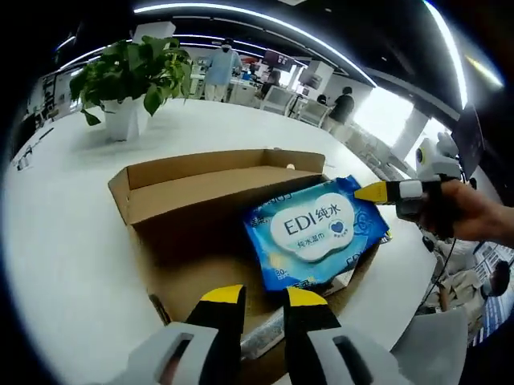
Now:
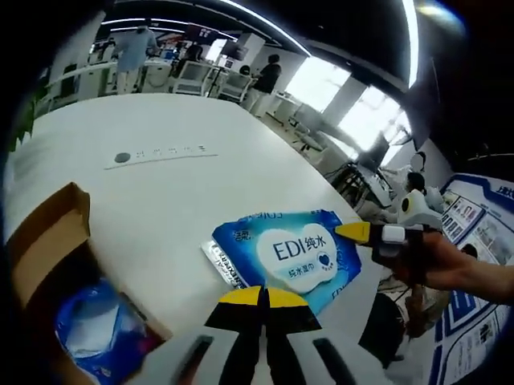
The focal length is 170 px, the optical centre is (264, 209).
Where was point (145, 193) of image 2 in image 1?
hidden
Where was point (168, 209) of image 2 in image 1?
hidden
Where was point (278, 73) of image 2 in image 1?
[349, 103]
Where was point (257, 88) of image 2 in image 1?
[332, 117]
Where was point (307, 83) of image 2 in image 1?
[376, 115]
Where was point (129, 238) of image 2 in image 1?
hidden
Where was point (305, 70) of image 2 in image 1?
[373, 100]
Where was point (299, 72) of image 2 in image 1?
[368, 103]
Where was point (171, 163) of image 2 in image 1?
hidden
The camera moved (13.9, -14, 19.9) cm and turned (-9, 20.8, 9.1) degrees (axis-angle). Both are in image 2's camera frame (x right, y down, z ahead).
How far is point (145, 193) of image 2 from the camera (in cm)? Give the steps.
In image 1: hidden, so can't triangulate
Estimated depth ~ 24.5 cm
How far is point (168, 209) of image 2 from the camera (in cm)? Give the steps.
In image 1: hidden, so can't triangulate
Estimated depth ~ 25.1 cm
